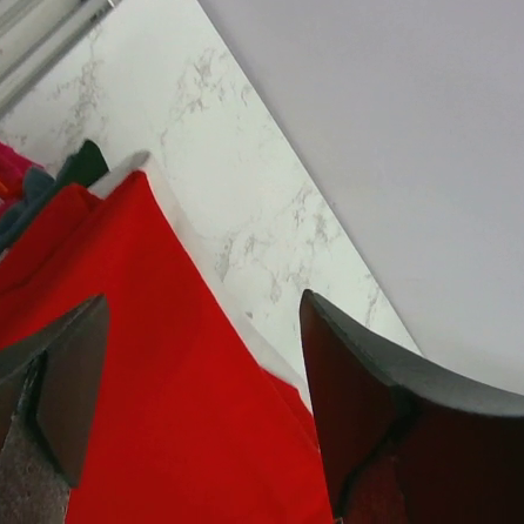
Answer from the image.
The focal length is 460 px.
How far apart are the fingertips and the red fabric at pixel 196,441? Approx. 13 cm.
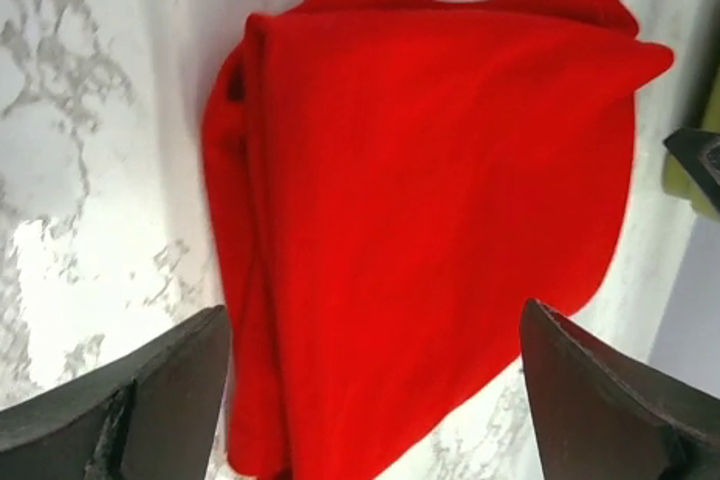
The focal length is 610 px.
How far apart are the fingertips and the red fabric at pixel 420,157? Approx. 10 cm.
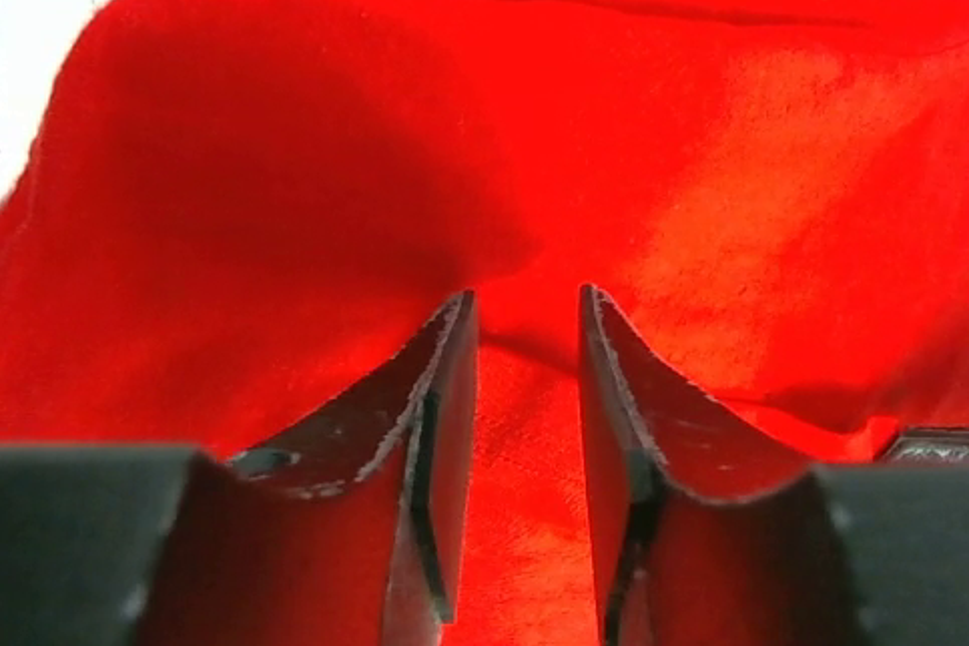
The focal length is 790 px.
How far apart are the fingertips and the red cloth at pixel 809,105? Approx. 8 cm.
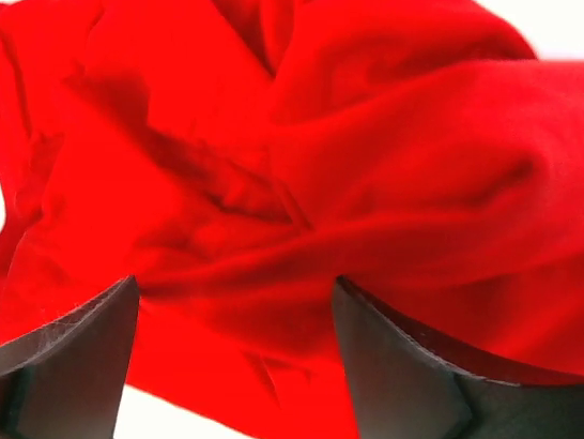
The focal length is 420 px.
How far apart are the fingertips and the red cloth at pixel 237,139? Approx. 7 cm.
